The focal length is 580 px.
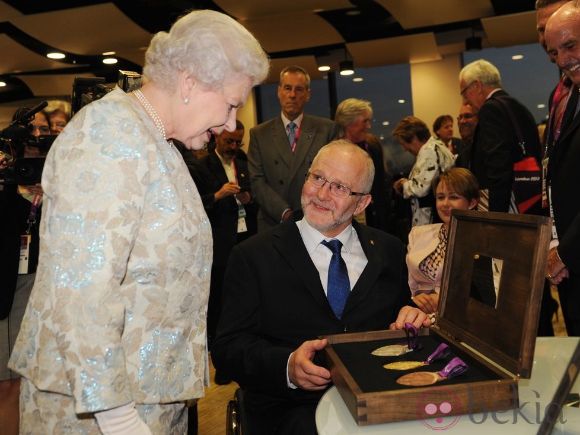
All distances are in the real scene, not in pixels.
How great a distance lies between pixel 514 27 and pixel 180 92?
7.50m

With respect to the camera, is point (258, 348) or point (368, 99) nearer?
point (258, 348)

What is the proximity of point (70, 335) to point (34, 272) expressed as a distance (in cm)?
168

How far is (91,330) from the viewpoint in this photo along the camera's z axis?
1000 mm

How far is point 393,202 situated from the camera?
664cm

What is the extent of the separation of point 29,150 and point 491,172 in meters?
2.40

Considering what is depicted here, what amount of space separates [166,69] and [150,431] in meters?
0.74

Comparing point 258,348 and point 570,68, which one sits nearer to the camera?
point 258,348

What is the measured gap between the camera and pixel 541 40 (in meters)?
2.85

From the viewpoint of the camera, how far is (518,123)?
3254 millimetres

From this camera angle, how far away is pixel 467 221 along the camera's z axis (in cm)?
148

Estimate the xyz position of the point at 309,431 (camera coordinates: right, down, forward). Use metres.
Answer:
(0.06, 0.63, 1.70)

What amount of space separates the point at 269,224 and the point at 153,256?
2.58 meters

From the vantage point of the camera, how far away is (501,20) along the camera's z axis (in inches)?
287

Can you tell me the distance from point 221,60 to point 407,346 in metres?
0.86

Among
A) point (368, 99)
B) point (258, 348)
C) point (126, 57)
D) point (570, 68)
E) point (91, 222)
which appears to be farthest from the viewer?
point (368, 99)

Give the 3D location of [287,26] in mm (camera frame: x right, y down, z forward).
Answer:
(-25, -2325, 7062)

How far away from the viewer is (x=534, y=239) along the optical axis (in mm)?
1136

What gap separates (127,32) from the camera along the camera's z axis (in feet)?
22.8

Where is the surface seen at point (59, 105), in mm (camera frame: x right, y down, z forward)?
(-1129, -547, 2832)

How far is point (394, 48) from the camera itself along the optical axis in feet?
27.7

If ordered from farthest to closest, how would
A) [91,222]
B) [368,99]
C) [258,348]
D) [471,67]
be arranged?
[368,99] > [471,67] > [258,348] > [91,222]
